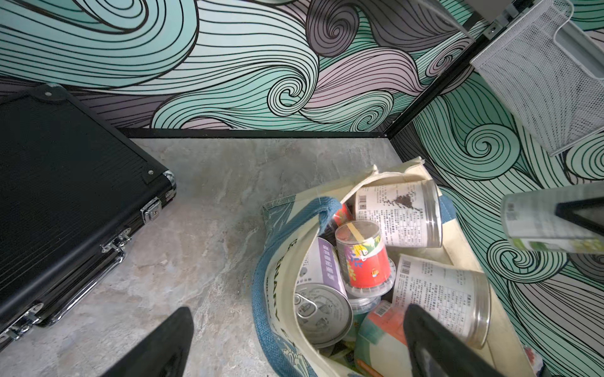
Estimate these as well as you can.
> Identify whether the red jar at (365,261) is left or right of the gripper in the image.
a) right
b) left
a)
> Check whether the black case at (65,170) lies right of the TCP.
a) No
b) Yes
a)
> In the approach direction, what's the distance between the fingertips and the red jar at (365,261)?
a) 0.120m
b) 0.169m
a)
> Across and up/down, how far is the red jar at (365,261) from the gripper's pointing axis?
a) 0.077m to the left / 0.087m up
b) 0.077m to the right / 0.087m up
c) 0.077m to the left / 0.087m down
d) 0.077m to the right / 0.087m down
d)
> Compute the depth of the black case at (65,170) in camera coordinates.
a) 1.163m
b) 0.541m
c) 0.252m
c)
